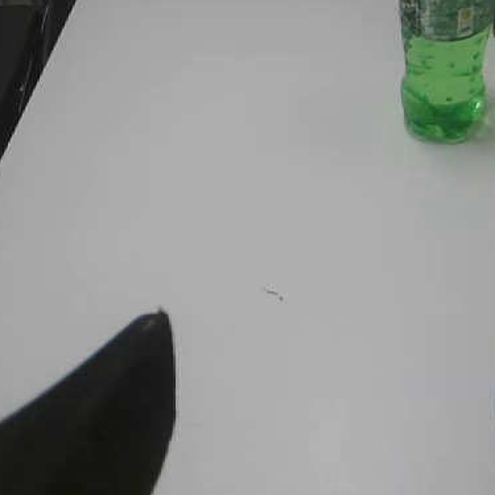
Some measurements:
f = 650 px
Query: Distance and direction, both horizontal and vertical, from the gripper's aim to the sprite? Roughly is fine.
Result: 7cm right; 3cm up
Query: How far is the sprite in front of your fingers, counting only the direction they point? Roughly is fine.
Result: 30cm
